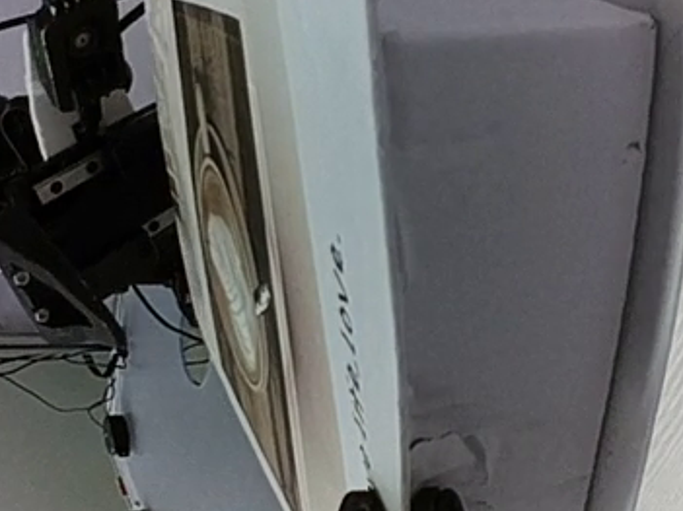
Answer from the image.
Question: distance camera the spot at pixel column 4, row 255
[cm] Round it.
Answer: 26 centimetres.

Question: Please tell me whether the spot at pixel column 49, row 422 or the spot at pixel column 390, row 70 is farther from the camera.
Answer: The spot at pixel column 49, row 422.

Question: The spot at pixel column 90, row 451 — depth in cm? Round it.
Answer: 161 centimetres.

